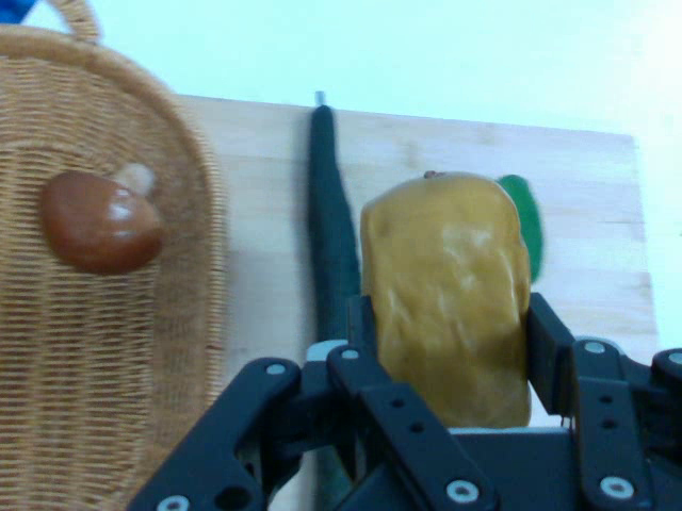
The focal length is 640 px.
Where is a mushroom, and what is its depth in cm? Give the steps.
Pixel: (101, 223)
Endpoints: (96, 175), (109, 274)
Apparent size = sqrt((109 - 96)^2 + (274 - 175)^2) = 100 px
Physical size: about 5.9 cm
Depth = focal length * physical size / apparent size = 640 * 5.9 / 100 = 37.8 cm
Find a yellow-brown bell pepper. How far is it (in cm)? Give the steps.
Pixel: (448, 289)
Endpoints: (370, 299), (529, 299)
Apparent size = 529 - 370 = 159 px
Physical size: about 4.4 cm
Depth = focal length * physical size / apparent size = 640 * 4.4 / 159 = 17.7 cm
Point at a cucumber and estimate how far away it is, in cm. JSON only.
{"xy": [333, 250], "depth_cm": 43.9}
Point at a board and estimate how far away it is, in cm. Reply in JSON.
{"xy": [268, 213], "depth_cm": 46.7}
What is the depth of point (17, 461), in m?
0.387
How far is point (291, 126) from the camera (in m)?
0.491
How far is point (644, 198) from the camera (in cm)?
52.5
